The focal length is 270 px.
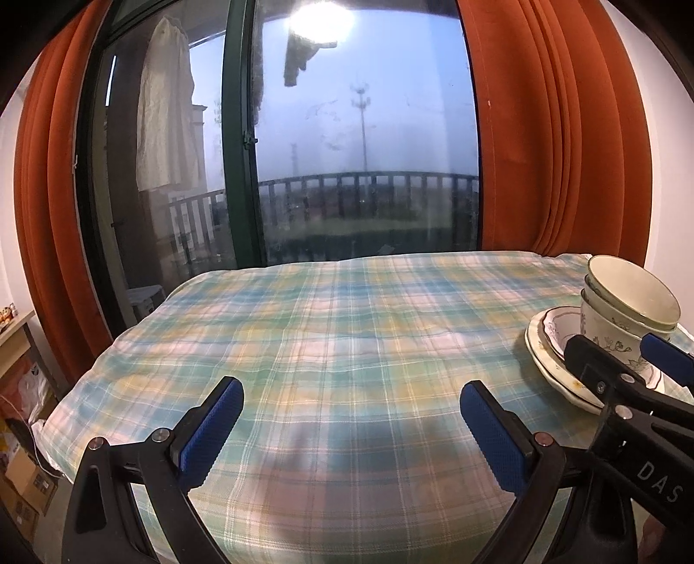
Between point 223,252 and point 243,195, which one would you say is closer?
point 243,195

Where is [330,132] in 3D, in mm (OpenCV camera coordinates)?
(-57, -496, 666)

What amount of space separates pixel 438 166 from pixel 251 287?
25.10 inches

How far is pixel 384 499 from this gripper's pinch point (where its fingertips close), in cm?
10.5

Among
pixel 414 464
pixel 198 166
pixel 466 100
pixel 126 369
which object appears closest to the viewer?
pixel 414 464

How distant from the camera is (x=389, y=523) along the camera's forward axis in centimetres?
12.8

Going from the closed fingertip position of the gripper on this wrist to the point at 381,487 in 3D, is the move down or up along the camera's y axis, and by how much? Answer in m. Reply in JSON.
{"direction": "down", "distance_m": 0.097}

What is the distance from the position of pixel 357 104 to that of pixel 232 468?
854 mm

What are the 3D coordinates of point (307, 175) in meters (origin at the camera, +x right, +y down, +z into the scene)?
(-0.125, -0.378, 0.726)

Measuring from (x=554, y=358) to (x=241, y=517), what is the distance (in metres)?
0.29

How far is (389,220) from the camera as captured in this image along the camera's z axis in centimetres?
79.0

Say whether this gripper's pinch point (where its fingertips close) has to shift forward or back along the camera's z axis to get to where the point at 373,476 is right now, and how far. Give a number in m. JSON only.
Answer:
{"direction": "forward", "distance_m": 0.035}

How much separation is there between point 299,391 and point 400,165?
0.71m

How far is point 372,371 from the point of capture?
0.910 feet

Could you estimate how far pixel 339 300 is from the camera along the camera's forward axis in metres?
0.45

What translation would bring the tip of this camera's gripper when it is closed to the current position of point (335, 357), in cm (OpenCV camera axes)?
(-1.7, 2.8, 17.1)

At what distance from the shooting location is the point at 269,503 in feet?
0.46

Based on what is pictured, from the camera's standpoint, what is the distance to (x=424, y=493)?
0.15 metres

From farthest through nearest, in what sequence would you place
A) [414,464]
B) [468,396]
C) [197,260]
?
[197,260], [414,464], [468,396]

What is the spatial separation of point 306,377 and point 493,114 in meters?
0.75

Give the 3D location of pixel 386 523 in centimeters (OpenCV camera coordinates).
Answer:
(2.4, 14.4, 12.8)

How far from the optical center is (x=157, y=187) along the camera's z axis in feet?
2.50

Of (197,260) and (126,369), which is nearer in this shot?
(126,369)

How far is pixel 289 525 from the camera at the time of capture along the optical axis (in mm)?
127

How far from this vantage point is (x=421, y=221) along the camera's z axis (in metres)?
0.79

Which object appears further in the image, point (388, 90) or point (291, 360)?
point (388, 90)
